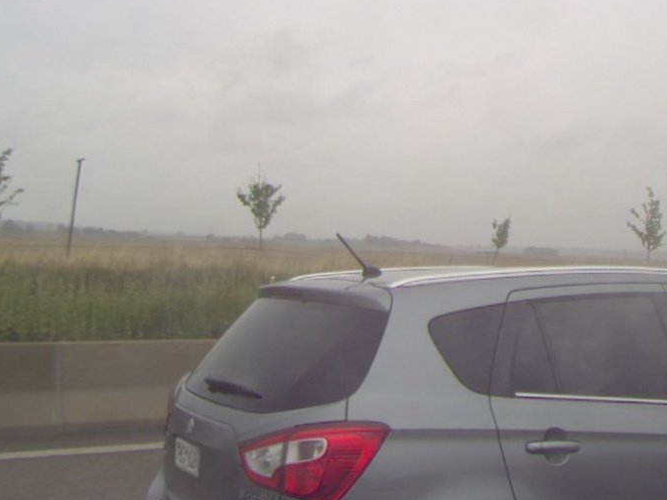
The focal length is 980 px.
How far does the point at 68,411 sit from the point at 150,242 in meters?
32.0

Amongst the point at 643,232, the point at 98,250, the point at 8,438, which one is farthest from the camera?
the point at 643,232

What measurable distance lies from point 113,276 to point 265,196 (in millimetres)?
26162

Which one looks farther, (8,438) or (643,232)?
(643,232)

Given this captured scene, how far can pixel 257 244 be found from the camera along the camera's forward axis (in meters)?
37.3

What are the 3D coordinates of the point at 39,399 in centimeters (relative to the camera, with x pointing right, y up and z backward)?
(-84, -41, -289)

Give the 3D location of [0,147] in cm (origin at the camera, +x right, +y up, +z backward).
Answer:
(-1081, 320, -3326)

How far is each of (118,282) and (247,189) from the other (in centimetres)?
2628

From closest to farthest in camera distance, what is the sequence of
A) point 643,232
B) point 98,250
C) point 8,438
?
point 8,438, point 98,250, point 643,232

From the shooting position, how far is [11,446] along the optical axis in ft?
8.17

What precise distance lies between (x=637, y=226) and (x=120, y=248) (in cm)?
2527

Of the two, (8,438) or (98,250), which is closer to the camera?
(8,438)

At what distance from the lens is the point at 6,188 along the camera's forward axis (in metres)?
33.6

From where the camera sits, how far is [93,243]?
32422 mm

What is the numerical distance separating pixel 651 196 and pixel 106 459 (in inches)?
1806

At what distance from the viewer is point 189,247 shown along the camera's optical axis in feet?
111

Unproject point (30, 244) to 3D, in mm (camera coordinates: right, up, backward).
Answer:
(-9459, 148, -31819)

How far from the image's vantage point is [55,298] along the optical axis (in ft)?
35.0

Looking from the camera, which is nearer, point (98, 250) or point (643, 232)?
point (98, 250)

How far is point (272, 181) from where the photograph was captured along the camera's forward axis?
37.7 meters

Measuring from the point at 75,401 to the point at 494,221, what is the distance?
3974cm

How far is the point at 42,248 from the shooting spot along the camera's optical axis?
1246 inches

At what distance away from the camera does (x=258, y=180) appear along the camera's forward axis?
3659 centimetres
